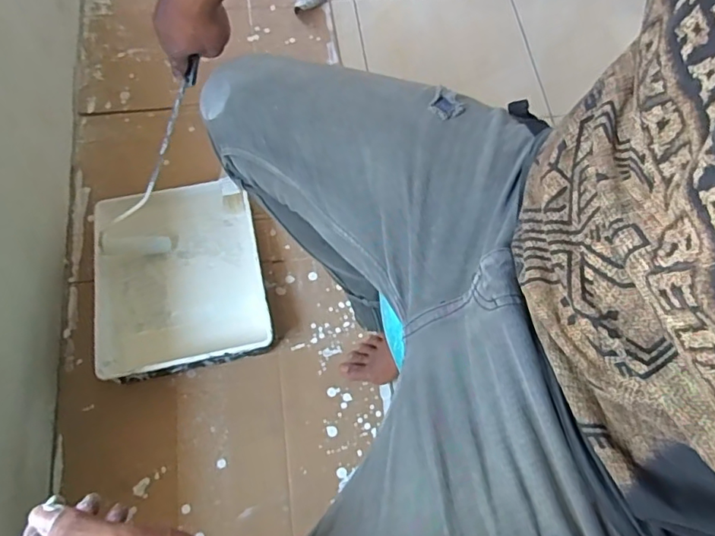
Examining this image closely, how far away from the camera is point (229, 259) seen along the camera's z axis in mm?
1031

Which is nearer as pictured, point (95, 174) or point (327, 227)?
point (327, 227)

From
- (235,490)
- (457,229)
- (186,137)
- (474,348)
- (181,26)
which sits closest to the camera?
(474,348)

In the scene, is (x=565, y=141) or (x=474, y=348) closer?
(x=565, y=141)

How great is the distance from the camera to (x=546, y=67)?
1258 mm

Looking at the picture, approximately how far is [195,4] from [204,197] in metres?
0.584

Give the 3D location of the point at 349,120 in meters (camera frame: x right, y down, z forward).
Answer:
(-0.008, -0.145, 0.535)

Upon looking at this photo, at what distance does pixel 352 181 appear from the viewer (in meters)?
0.529

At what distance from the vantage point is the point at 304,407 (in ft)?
3.091

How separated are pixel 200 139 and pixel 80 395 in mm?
550

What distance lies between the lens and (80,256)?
41.60 inches

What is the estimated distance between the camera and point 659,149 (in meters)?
0.263

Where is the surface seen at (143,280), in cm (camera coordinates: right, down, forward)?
(-39.1, 2.3, 101.0)

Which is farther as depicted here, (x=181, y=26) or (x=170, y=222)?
(x=170, y=222)

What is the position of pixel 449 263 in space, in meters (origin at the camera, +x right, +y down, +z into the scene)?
(0.080, -0.004, 0.470)

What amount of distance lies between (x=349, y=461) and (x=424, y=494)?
566 mm

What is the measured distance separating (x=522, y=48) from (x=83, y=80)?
39.29 inches

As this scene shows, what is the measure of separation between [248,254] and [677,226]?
86.2cm

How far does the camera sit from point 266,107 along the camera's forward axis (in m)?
0.579

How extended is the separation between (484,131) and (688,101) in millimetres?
277

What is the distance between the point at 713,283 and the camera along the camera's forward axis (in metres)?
0.212

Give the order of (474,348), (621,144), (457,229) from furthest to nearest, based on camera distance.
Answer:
1. (457,229)
2. (474,348)
3. (621,144)

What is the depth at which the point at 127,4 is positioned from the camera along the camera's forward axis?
1287 millimetres
